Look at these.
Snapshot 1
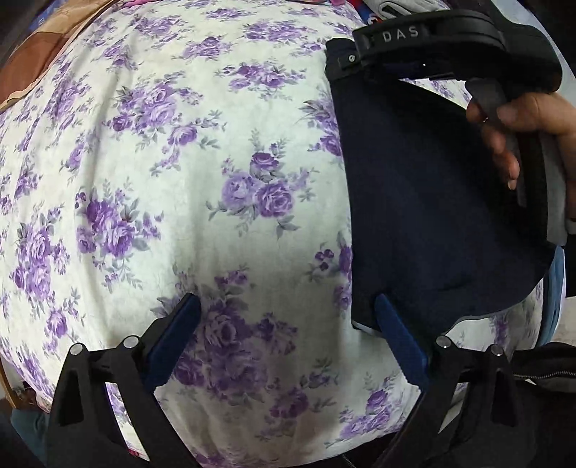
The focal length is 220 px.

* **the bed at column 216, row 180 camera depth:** 4.5 inches
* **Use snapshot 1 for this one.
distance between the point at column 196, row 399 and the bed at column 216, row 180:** 4.7 inches
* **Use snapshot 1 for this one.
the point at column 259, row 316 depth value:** 4.0 inches
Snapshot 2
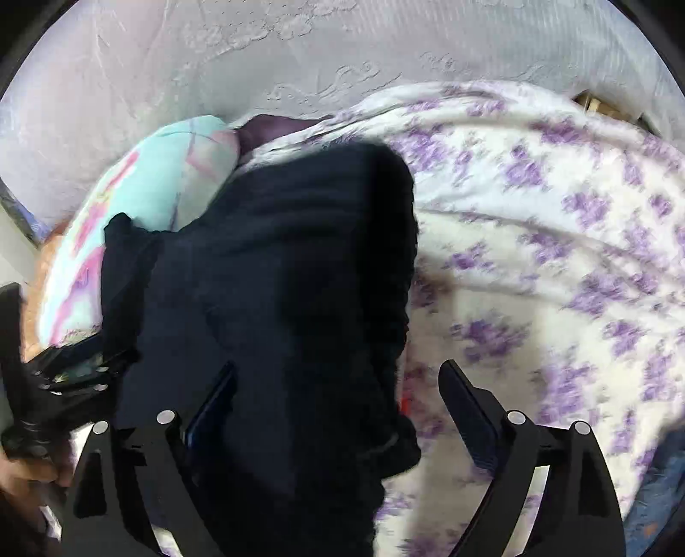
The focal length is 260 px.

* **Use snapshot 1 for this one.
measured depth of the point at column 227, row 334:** 3.8 inches
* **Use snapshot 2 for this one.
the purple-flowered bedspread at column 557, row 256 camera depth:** 6.6 inches
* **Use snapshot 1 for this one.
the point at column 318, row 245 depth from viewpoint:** 4.5 inches
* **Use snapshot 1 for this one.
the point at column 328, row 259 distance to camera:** 4.5 inches
